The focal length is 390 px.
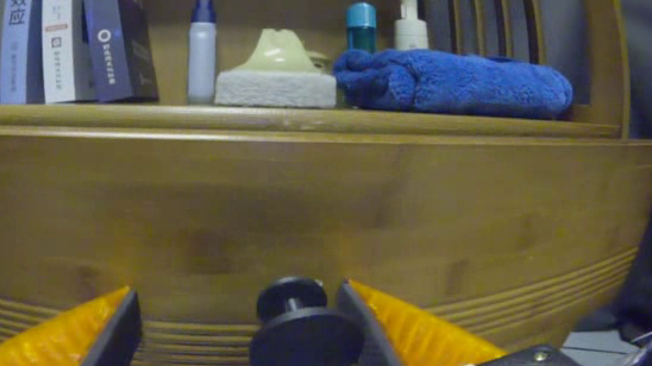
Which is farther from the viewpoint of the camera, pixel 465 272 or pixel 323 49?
pixel 323 49

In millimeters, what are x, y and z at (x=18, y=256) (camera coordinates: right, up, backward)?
(-141, -45, -139)

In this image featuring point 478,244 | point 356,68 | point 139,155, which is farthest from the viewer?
point 356,68

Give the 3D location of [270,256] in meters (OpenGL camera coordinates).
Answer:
(-0.023, -0.037, -0.169)

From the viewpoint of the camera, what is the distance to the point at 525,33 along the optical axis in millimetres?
359

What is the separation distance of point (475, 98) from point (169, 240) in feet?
0.740

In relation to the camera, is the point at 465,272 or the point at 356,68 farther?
the point at 356,68

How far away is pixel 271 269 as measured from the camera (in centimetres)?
17.1

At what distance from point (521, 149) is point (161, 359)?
22.4 centimetres

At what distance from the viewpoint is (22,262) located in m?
0.141

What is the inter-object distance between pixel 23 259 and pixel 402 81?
0.258 meters

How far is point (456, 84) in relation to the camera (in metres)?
0.255

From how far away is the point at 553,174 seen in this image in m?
0.208

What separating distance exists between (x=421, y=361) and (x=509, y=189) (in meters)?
0.131

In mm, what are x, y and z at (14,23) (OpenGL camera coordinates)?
(-300, 181, -262)

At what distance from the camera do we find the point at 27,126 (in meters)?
0.137

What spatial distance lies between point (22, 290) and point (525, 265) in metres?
0.281

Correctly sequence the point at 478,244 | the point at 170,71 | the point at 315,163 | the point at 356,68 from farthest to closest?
the point at 170,71 → the point at 356,68 → the point at 478,244 → the point at 315,163

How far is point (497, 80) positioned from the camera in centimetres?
26.2

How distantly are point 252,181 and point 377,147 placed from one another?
57mm

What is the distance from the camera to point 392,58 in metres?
0.273

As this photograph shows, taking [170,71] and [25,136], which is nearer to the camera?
[25,136]

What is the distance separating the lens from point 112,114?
150 mm
